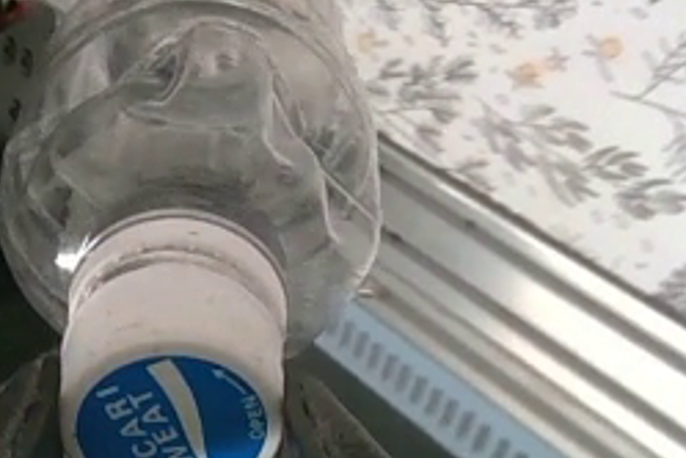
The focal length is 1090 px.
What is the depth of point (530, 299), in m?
0.515
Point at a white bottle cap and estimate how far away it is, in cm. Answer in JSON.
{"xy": [172, 357], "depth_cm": 12.9}
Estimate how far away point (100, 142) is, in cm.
17.0
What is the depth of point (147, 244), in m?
0.148
